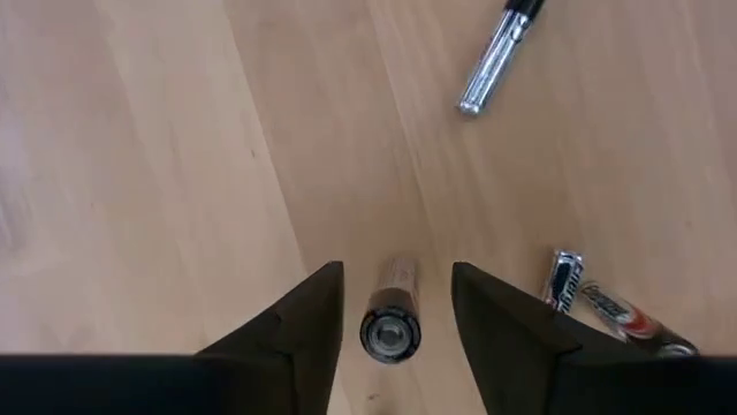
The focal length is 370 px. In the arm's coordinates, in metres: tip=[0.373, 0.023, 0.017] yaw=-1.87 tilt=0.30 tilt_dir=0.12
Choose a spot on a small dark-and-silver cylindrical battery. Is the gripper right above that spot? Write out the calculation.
Small dark-and-silver cylindrical battery: at (392, 334)
Going straight down, the gripper lands at: (406, 276)
Gap right in the picture ≈ -0.002 m
Gap up in the picture ≈ -0.006 m
Picture right, in the arm's axes = (cos(yaw), sin(yaw)) = (cos(-1.87), sin(-1.87)) = (-0.295, -0.956)
Picture up, in the arm's axes = (-sin(yaw), cos(yaw)) = (0.956, -0.295)
Move = gap right × picture right + gap up × picture up = -0.002 × (-0.295, -0.956) + (-0.006) × (0.956, -0.295) = (-0.005, 0.004) m
Goal = tip + move = (0.373, 0.023) + (-0.005, 0.004) = (0.368, 0.027) m
Distance to move = √((-0.005)² + 0.004²) = 0.006 m
Lined up (within 0.02 m)? 0.006 < 0.02, so yes
